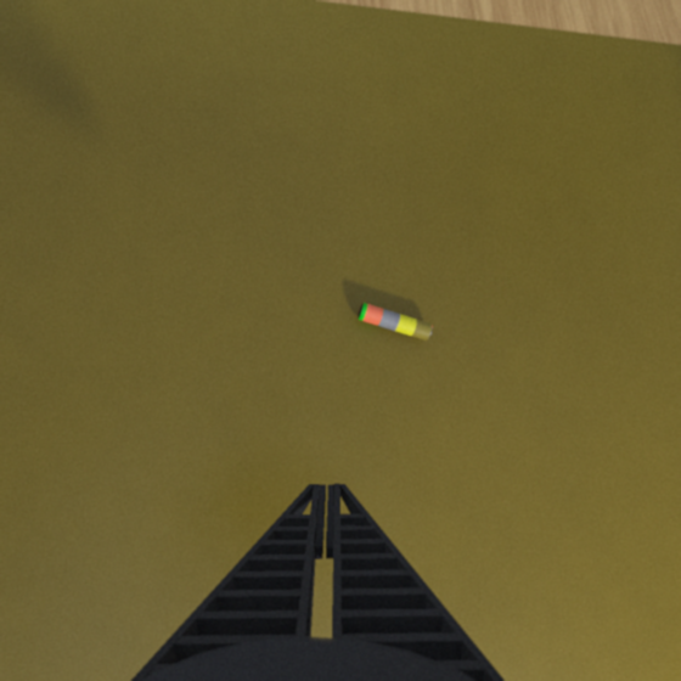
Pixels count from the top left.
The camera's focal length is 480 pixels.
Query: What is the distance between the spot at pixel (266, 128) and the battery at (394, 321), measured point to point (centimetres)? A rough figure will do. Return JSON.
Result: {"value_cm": 15}
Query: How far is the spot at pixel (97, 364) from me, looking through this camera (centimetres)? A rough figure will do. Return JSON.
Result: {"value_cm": 26}
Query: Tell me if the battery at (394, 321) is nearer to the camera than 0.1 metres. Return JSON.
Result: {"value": false}
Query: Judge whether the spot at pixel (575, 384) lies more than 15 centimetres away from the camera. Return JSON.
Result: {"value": true}
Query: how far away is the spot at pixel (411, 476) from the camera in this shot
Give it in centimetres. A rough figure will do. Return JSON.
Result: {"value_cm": 27}
